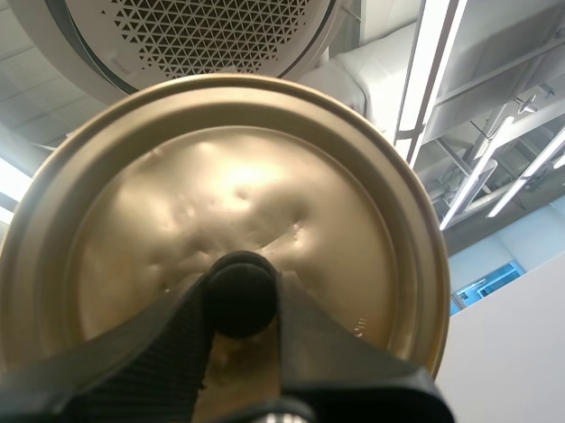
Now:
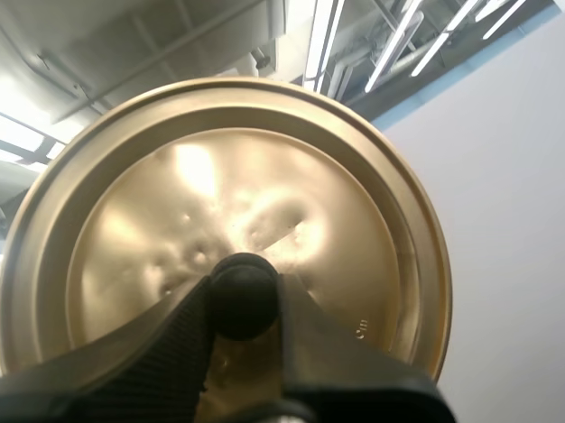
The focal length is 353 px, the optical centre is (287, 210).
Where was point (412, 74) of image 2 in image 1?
[490, 215]
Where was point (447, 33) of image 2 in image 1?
[524, 179]
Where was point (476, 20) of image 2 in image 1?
[554, 167]
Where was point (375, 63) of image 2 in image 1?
[449, 204]
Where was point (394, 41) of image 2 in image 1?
[469, 184]
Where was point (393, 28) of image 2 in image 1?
[467, 173]
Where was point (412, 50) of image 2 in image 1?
[487, 193]
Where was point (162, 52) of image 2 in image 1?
hidden
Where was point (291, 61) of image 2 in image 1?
hidden
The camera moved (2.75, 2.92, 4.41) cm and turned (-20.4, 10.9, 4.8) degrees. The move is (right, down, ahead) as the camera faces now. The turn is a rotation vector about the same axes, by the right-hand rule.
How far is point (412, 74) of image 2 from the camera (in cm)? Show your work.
Same point in image 1: (490, 215)
Lens distortion: small
Without the rotation = (490, 215) rotated by (20.4, -10.9, -4.8) degrees = (413, 75)
Parallax in x = 413 − 412 = 1 px, too small to triangulate
Estimated depth ≈ 567.9 cm
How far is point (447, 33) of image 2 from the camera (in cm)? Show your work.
Same point in image 1: (524, 179)
Lens distortion: small
Without the rotation = (524, 179) rotated by (20.4, -10.9, -4.8) degrees = (447, 35)
Parallax in y = 35 − 33 = 2 px, too small to triangulate
Estimated depth ≈ 501.7 cm
